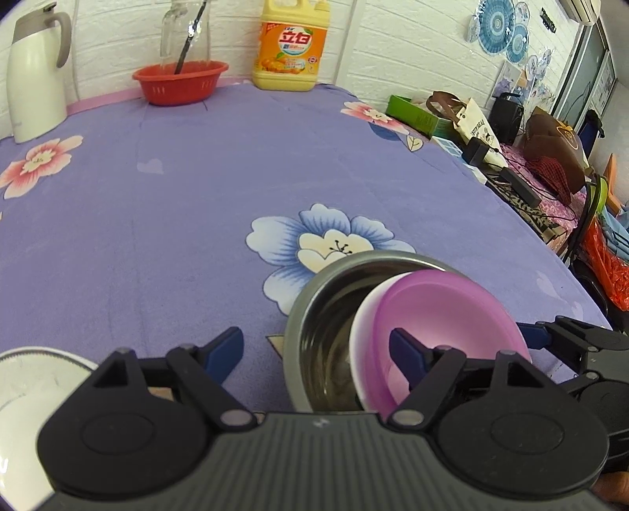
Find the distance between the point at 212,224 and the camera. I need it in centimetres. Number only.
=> 23.0
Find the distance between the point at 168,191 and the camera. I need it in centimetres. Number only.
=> 24.7
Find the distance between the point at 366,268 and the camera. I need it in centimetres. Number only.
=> 17.0
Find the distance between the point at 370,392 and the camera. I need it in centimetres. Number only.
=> 10.6
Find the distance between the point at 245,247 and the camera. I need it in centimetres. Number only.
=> 22.0
